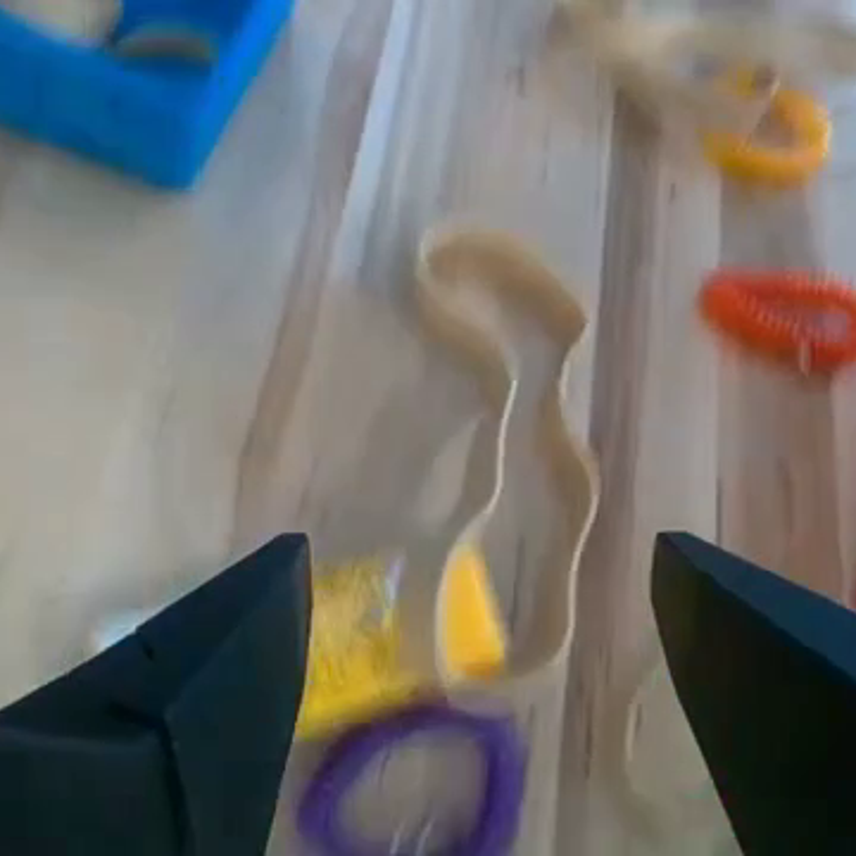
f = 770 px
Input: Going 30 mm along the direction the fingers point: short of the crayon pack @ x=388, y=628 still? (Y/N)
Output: Y.
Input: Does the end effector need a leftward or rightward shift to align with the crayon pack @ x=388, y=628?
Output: Left.
